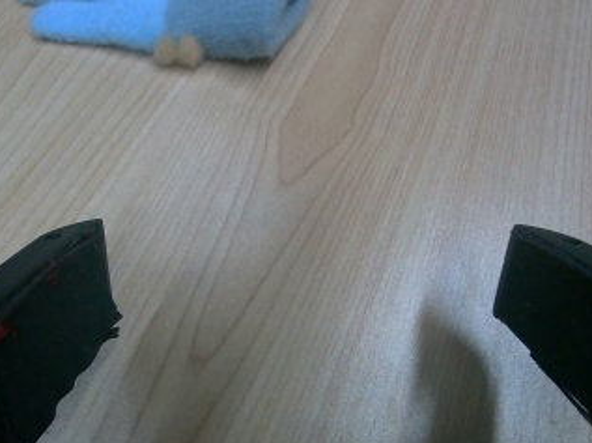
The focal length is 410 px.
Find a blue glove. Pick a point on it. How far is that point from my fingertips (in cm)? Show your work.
Where the fingertips would meet: at (301, 247), depth ≈ 11.2 cm
Blue glove: at (183, 30), depth ≈ 14.8 cm
Forward = object depth - fingertip depth = 14.8 - 11.2 = 3.6 cm
Right of the fingertips ≈ -4.0 cm
Down from the fingertips ≈ -7.7 cm
Distance = √(forward² + right² + down²) = √(3.6² + (-4.0)² + (-7.7)²) = 9.4 cm
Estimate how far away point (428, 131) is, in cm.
13.6
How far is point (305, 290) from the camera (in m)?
0.11
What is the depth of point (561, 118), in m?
0.14
